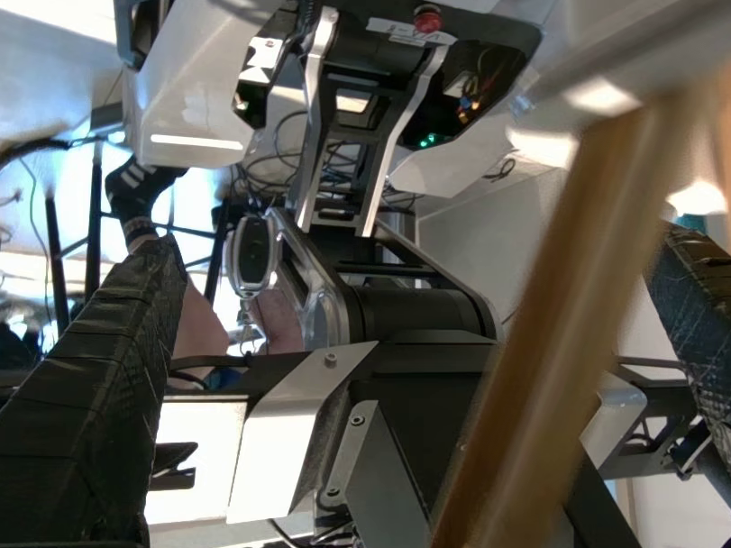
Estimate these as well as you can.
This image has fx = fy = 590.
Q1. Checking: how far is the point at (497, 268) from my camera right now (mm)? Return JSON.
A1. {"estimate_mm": 1564}

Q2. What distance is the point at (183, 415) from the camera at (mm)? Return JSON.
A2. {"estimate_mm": 398}

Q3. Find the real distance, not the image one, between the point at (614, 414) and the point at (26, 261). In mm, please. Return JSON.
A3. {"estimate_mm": 2044}

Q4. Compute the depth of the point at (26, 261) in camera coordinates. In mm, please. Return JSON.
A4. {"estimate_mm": 2004}

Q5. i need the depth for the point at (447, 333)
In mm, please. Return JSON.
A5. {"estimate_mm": 523}

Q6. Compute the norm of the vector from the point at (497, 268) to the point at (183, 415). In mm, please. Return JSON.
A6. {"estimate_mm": 1263}

